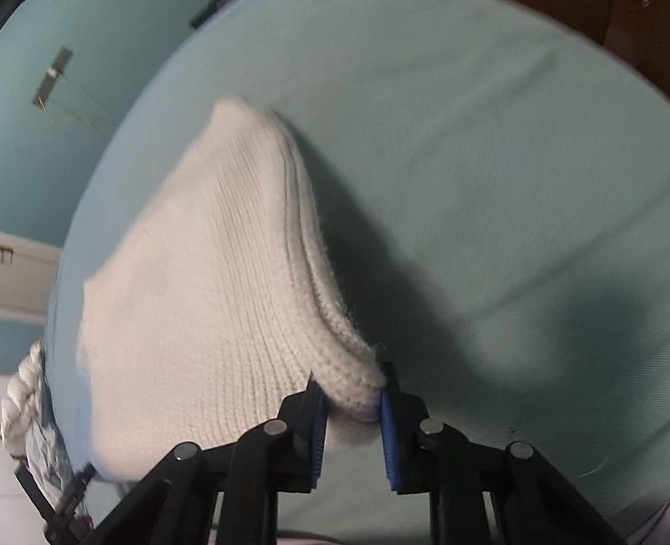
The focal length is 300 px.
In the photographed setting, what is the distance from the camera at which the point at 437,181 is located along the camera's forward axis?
208 millimetres

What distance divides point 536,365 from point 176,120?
25.98 inches

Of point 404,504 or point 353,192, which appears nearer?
point 404,504

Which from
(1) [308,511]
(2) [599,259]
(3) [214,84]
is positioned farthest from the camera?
(3) [214,84]

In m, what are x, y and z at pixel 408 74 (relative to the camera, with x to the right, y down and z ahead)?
(0.069, -0.202, 0.245)

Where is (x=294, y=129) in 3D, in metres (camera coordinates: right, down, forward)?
(-0.045, -0.155, 0.293)

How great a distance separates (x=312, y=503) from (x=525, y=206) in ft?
0.951

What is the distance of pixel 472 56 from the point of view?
216mm

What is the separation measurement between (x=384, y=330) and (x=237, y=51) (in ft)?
1.885

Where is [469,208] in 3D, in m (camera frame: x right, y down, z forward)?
(0.095, -0.047, 0.193)

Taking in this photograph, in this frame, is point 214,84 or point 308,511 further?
point 214,84

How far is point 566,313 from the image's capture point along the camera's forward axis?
14.8 cm

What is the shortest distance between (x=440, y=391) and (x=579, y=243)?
0.464 feet

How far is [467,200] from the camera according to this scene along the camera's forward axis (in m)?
0.195

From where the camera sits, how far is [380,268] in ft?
0.704

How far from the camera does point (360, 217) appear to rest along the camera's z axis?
0.232 metres

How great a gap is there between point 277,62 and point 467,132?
318mm

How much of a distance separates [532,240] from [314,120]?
0.778 feet

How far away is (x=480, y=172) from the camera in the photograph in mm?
194

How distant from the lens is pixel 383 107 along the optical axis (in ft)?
0.813

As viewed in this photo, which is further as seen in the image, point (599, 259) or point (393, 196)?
point (393, 196)

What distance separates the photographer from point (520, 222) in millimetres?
173

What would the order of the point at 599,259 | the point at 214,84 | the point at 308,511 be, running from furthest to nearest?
the point at 214,84
the point at 308,511
the point at 599,259
